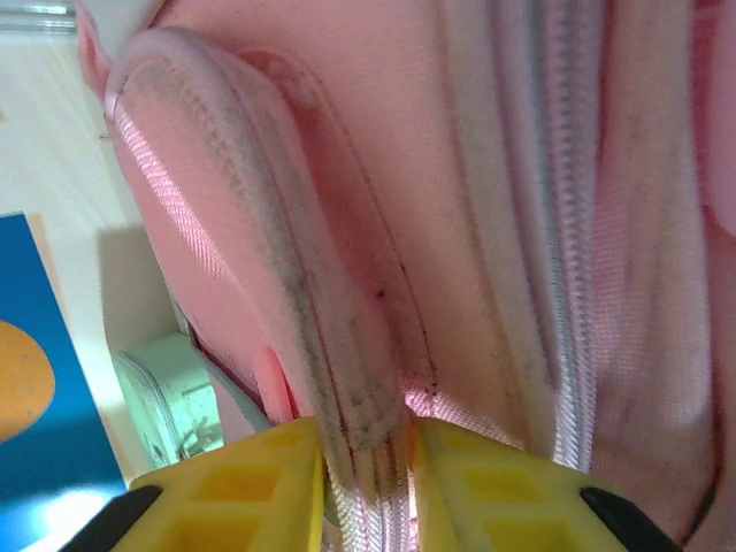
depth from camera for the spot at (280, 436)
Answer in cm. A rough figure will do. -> 8
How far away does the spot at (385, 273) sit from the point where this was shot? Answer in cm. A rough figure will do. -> 9
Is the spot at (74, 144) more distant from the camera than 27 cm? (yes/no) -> yes
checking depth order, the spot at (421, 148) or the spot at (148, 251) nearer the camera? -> spot at (421, 148)
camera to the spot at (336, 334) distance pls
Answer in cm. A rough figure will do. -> 8
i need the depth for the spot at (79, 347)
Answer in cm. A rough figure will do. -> 61
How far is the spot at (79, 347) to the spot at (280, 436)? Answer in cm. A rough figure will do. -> 65
